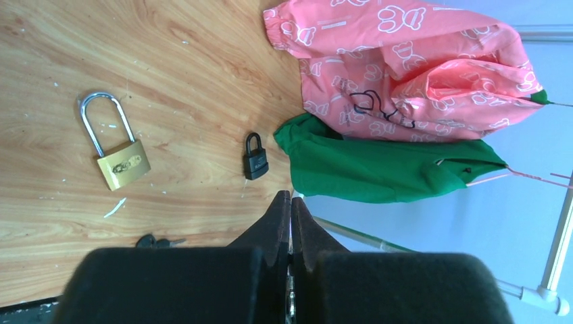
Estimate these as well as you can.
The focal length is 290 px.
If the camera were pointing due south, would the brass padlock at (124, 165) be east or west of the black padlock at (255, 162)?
east
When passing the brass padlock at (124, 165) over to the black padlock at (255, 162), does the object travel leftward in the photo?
no
